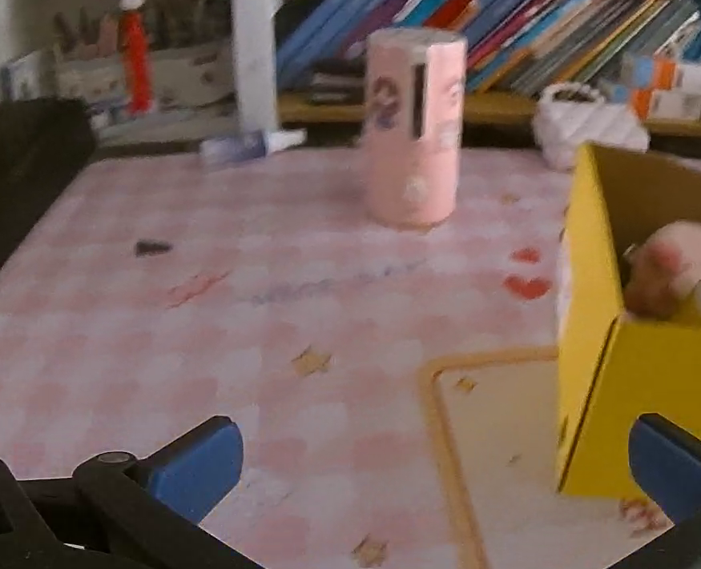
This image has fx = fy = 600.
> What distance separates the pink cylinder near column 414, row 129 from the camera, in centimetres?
approx. 47.1 cm
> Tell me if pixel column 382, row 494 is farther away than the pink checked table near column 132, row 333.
no
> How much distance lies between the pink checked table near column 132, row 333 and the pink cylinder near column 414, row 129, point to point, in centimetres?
approx. 26.9 cm
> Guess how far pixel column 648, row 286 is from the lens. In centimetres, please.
approx. 35.8 cm
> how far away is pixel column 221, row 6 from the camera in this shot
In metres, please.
approx. 0.795 m
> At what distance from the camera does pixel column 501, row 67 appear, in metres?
approx. 0.722 m
